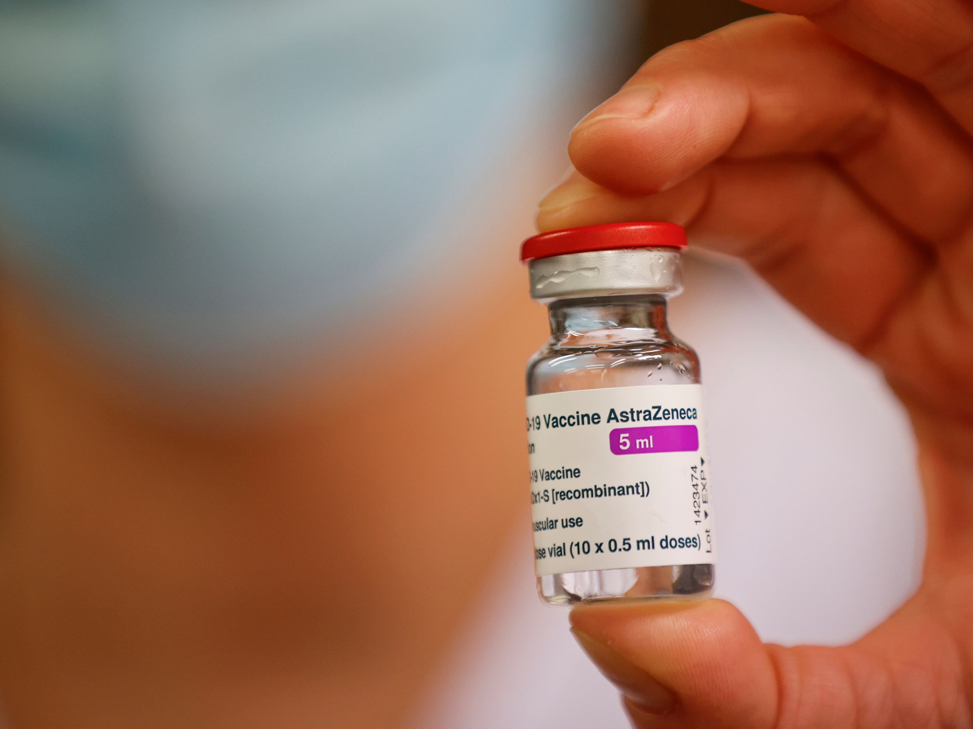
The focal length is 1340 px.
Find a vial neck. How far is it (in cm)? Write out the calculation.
Pixel: (609, 315)
Opposite edges: (551, 316), (666, 314)
Size in the image = √((666 − 551)² + (316 − 314)²) = 115 px
Actual size ≈ 1.6 cm
Distance from the camera = focal length × actual size ÷ size in the image = 1340 × 1.6 ÷ 115 = 18.6 cm
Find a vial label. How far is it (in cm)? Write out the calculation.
Pixel: (619, 478)
Opposite edges: (615, 389), (623, 566)
Size in the image = √((623 − 615)² + (566 − 389)²) = 177 px
Actual size ≈ 2.3 cm
Distance from the camera = focal length × actual size ÷ size in the image = 1340 × 2.3 ÷ 177 = 17.4 cm
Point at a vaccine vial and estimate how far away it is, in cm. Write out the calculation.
Pixel: (616, 422)
Opposite edges: (603, 224), (627, 598)
Size in the image = √((627 − 603)² + (598 − 224)²) = 375 px
Actual size ≈ 4.9 cm
Distance from the camera = focal length × actual size ÷ size in the image = 1340 × 4.9 ÷ 375 = 17.5 cm
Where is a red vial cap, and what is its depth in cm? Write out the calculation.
Pixel: (604, 239)
Opposite edges: (523, 246), (684, 231)
Size in the image = √((684 − 523)² + (246 − 231)²) = 162 px
Actual size ≈ 2.1 cm
Distance from the camera = focal length × actual size ÷ size in the image = 1340 × 2.1 ÷ 162 = 17.4 cm
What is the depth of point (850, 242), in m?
0.208
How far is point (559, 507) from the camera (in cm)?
17.2
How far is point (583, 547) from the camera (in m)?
0.170
